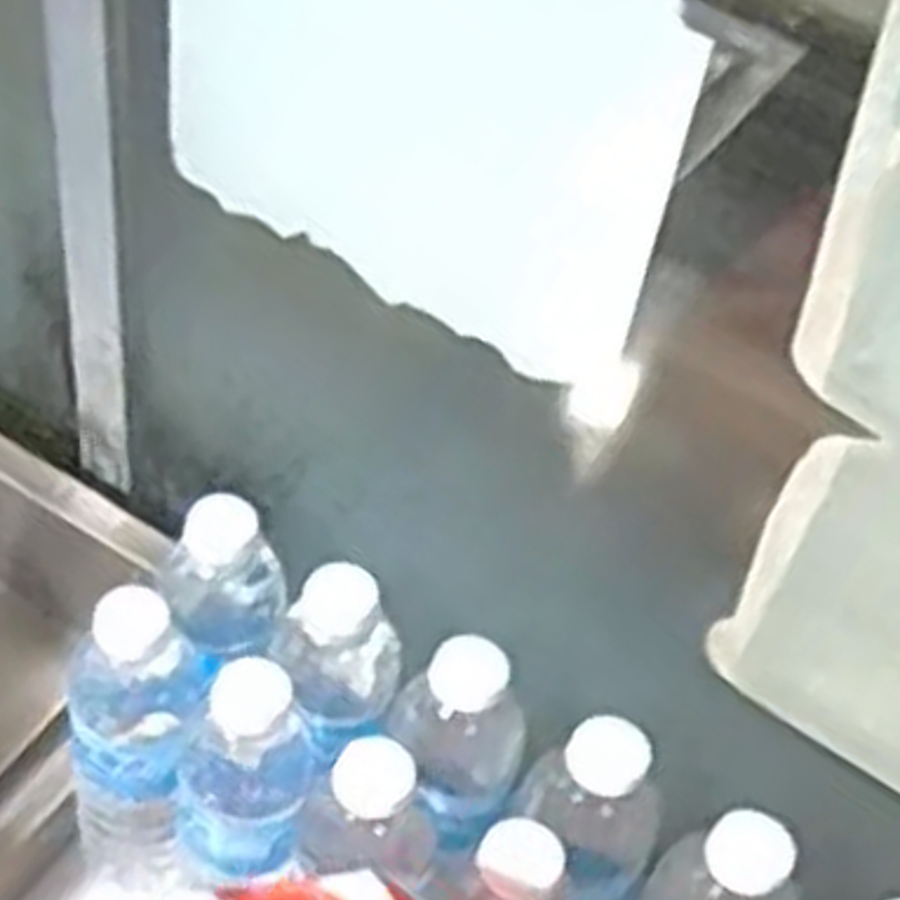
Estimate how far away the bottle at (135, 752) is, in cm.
77.4
